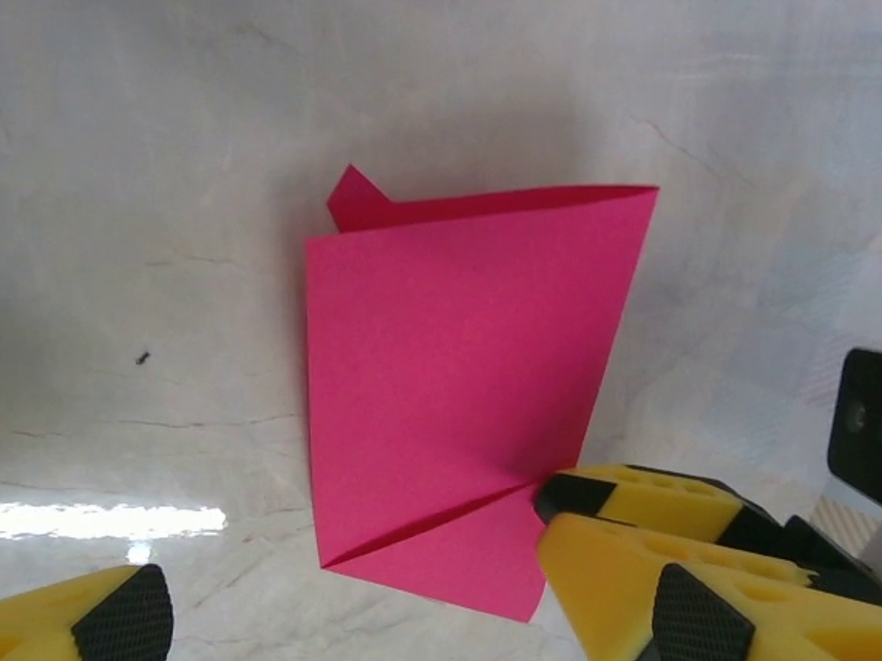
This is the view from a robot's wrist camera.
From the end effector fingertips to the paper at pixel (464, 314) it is 7.4 centimetres.
